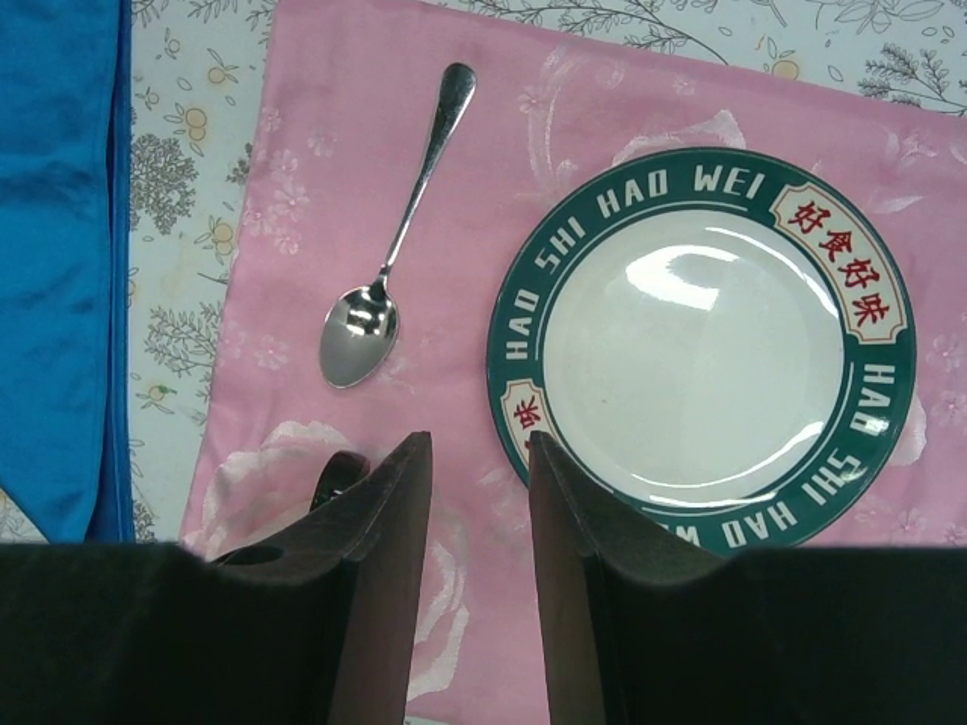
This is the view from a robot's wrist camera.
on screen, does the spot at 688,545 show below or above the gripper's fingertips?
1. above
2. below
2. below
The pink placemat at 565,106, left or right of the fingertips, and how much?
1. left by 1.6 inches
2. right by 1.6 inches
2. right by 1.6 inches
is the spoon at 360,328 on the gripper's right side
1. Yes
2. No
2. No
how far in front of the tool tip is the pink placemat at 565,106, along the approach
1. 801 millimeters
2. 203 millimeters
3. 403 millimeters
2. 203 millimeters
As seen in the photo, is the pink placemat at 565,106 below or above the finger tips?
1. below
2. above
2. above
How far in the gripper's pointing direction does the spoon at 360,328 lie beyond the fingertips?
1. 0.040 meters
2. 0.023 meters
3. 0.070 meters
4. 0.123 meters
4. 0.123 meters
